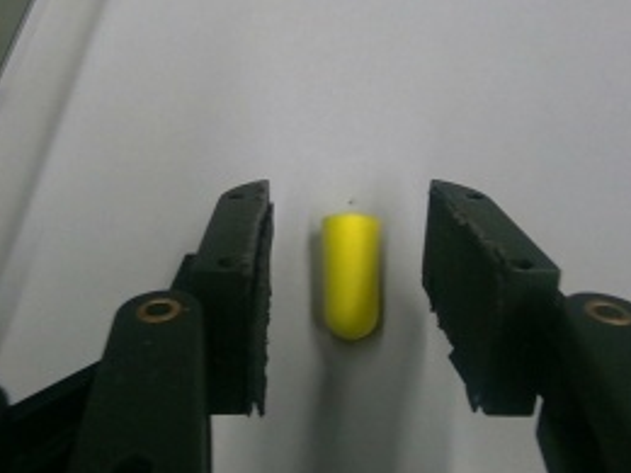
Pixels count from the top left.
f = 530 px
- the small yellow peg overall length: 3cm
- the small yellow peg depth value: 11cm
